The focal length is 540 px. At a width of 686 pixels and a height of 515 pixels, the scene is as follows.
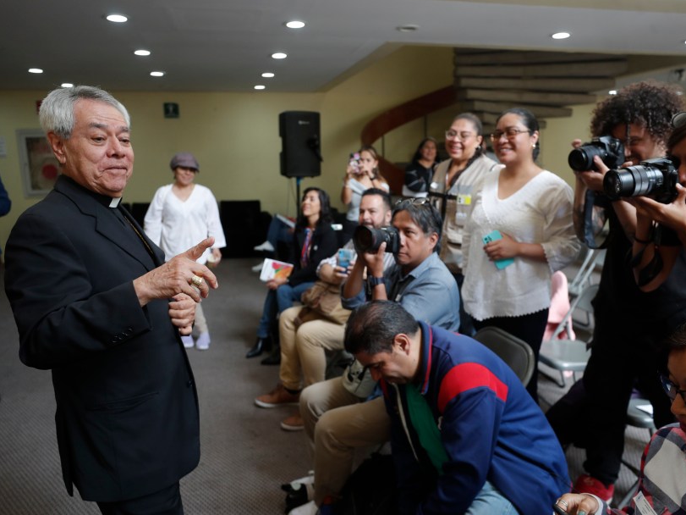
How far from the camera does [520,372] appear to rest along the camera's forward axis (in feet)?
5.84

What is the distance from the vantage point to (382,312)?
152 centimetres

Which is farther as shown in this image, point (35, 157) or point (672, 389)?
point (35, 157)

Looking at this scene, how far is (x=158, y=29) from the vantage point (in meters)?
4.01

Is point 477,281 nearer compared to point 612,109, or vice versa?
point 612,109

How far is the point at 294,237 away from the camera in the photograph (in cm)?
383

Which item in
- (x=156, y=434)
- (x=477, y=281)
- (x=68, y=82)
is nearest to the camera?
(x=156, y=434)

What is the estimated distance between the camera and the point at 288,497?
2.17 meters

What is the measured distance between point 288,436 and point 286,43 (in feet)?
10.8

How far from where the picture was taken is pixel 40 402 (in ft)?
10.4

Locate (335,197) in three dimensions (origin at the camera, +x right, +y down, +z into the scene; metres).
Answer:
(-0.12, -0.92, 8.42)

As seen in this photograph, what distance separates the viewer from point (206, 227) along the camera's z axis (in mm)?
4012

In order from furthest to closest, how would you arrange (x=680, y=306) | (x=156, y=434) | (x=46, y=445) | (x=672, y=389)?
(x=46, y=445)
(x=680, y=306)
(x=156, y=434)
(x=672, y=389)

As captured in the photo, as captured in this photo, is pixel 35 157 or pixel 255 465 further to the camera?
pixel 35 157

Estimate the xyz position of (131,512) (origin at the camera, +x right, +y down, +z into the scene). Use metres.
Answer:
(-0.49, 0.59, 1.26)

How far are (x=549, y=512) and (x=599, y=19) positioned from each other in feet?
11.4

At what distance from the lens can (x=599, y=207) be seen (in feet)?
6.92

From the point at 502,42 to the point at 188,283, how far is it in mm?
4352

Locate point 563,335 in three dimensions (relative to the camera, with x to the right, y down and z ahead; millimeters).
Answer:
(1276, 453, 3124)

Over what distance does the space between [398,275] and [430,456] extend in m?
0.94

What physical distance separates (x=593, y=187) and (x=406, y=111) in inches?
257

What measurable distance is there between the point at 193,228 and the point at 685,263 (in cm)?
309

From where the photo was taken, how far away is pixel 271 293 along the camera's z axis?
3.78m
